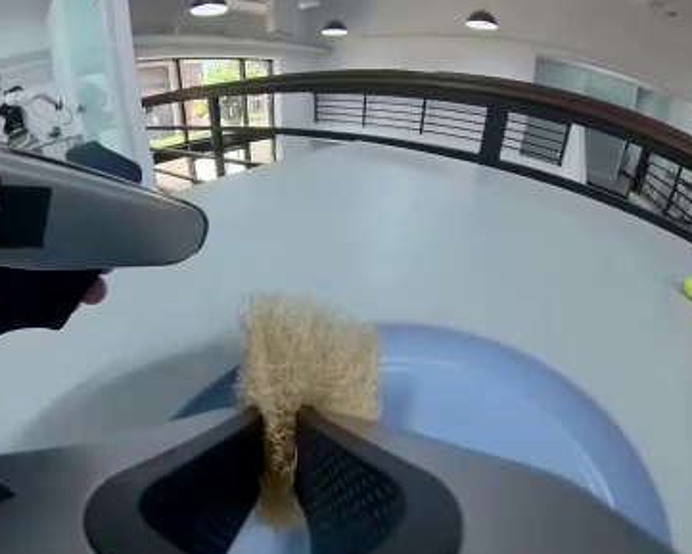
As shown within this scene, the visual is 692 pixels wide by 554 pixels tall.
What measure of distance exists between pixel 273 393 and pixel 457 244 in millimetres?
318

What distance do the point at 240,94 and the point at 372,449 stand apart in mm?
1533

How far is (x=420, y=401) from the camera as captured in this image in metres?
0.184

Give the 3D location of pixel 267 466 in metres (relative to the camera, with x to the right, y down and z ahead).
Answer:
(-0.027, 0.074, 0.098)

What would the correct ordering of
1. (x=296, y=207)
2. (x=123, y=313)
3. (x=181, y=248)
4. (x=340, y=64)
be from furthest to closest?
(x=340, y=64), (x=296, y=207), (x=123, y=313), (x=181, y=248)

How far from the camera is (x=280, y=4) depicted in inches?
137.73

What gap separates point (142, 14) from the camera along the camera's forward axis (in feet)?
8.746

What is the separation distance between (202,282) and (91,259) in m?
0.187

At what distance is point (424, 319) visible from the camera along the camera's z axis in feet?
0.802

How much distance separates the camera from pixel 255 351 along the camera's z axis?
10.8cm

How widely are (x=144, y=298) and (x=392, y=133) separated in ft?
21.901

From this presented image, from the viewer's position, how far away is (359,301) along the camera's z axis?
25.5 centimetres

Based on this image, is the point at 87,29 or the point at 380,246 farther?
the point at 87,29

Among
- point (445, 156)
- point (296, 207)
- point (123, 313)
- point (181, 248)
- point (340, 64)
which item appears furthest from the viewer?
point (340, 64)

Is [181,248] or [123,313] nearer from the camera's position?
[181,248]

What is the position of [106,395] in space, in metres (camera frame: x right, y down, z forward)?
(-0.154, 0.082, 0.144)

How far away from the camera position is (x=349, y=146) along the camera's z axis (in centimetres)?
81.9

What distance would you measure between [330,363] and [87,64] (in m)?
2.762

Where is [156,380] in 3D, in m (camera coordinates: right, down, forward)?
(-0.125, 0.072, 0.163)

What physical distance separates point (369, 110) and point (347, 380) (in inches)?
284.02

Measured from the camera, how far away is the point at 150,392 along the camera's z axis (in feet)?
0.510

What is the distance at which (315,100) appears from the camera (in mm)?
6320

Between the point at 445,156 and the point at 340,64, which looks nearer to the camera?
the point at 445,156
